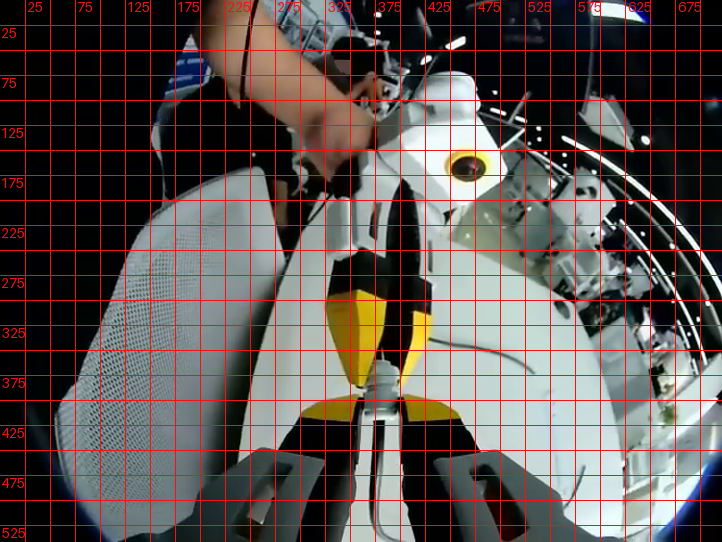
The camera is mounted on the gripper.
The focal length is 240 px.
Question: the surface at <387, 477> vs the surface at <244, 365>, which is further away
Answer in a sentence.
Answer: It's the surface at <244, 365>.

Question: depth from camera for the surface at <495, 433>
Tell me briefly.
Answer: About 29.8 cm from the camera.

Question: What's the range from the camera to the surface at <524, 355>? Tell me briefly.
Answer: 45.6 cm, roughly.

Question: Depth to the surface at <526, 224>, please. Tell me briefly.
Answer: About 325.0 cm.

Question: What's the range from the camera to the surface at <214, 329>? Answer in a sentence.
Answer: It's roughly 23.0 cm from the lens.

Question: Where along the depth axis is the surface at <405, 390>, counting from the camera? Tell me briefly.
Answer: About 30.3 cm from the camera.

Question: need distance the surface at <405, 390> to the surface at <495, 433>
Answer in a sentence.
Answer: I'd say 18.9 cm.

